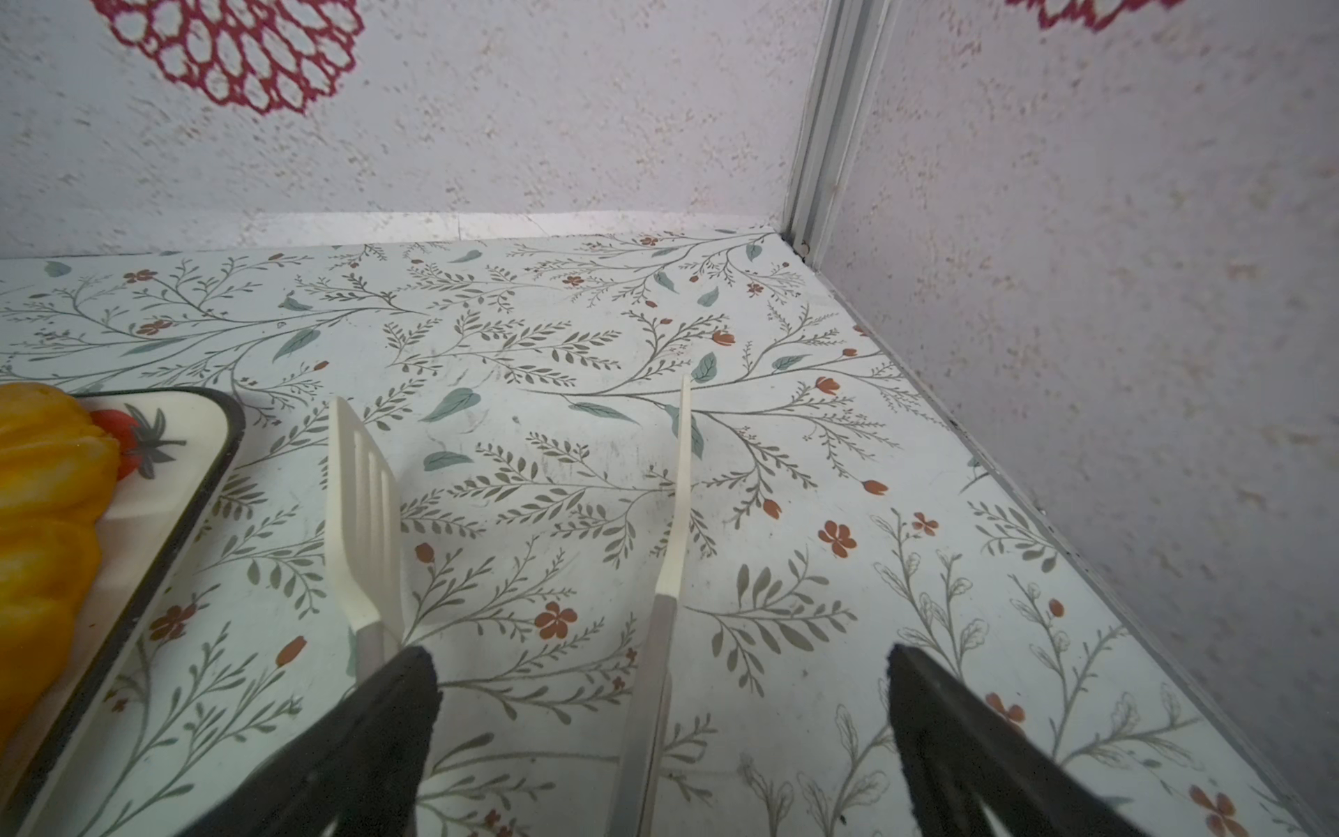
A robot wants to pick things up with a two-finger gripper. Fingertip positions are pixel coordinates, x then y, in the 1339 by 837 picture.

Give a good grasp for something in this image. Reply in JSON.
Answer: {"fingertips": [[653, 486], [712, 495]]}

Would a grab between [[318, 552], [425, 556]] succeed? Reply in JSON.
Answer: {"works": true}

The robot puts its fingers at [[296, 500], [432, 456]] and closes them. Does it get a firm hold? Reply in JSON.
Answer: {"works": true}

